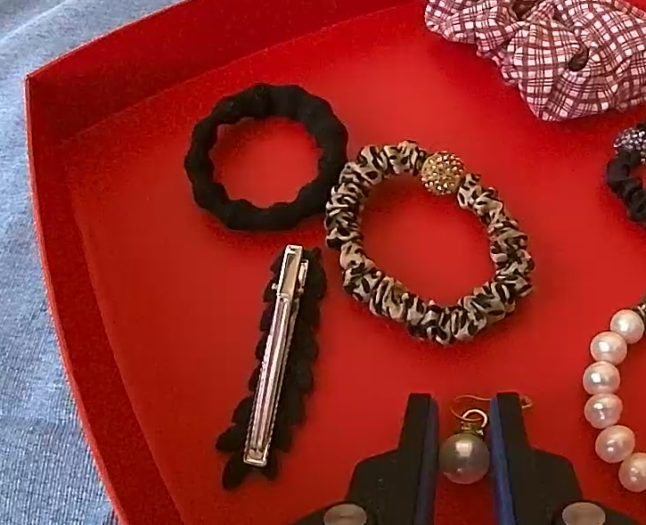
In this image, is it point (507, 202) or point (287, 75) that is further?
point (287, 75)

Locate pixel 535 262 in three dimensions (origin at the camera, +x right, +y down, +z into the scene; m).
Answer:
(0.060, 0.000, 0.147)

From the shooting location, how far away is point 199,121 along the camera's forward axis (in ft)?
0.578

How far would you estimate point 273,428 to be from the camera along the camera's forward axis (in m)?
0.128

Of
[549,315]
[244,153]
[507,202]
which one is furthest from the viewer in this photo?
[244,153]

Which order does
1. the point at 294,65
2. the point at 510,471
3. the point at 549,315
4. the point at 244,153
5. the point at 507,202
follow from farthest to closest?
the point at 294,65, the point at 244,153, the point at 507,202, the point at 549,315, the point at 510,471

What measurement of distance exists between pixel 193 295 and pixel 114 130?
0.272 feet

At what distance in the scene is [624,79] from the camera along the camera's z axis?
0.528ft

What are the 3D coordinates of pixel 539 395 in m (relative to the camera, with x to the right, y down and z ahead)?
(0.054, 0.034, 0.127)

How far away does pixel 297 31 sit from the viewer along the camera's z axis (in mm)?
210

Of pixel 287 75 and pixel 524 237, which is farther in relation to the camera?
pixel 287 75

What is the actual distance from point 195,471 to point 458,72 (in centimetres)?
16.1

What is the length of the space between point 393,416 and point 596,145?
0.380ft

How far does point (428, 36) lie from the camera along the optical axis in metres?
0.205

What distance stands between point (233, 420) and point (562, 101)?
0.454 feet

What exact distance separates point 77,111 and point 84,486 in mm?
131

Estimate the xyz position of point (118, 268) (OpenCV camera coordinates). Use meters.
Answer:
(-0.064, 0.002, 0.162)

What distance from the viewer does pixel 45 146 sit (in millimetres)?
169

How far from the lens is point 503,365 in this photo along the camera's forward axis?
0.436ft

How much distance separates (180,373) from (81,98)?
114 millimetres

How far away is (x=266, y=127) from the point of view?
7.27 inches

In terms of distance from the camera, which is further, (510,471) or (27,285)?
(27,285)

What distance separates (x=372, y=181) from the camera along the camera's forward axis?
156mm
